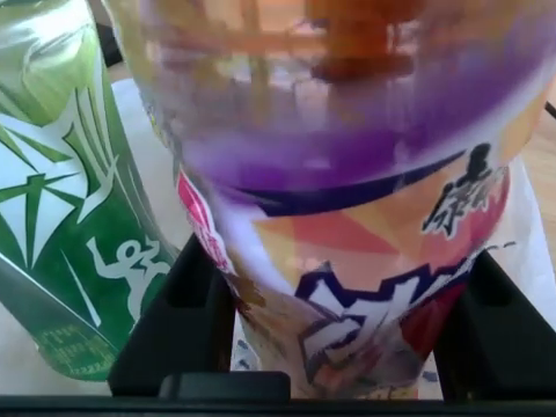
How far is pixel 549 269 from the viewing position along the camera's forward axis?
0.656ft

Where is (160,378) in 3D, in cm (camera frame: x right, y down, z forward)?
(-2.0, 2.9, 6.6)

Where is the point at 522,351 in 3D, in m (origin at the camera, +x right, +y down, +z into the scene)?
(0.045, 0.026, 0.067)

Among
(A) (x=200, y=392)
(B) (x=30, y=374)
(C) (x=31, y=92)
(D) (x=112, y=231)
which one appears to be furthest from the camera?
(B) (x=30, y=374)

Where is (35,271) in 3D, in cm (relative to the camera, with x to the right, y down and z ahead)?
(-6.5, 1.7, 10.6)

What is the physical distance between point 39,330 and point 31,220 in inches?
1.96

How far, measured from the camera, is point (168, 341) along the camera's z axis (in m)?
0.073

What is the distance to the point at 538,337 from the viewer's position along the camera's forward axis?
0.069m

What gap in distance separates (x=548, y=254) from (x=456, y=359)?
0.564 ft

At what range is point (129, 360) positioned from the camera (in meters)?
0.070

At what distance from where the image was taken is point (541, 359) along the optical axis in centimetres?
6.5

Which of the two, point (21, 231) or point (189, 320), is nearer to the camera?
point (189, 320)

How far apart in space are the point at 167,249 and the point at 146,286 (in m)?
0.017

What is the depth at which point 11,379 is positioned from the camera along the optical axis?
169mm

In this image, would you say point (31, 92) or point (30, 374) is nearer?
point (31, 92)

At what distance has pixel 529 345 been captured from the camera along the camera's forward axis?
68 mm

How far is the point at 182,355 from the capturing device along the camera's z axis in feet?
0.230

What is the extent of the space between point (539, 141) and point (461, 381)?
27.2cm

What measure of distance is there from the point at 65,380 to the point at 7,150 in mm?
122

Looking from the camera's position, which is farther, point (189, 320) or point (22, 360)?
point (22, 360)

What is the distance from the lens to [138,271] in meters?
0.132

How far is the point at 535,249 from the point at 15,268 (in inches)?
9.47

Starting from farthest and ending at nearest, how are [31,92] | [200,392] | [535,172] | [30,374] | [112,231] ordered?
[535,172] > [30,374] > [112,231] > [31,92] > [200,392]
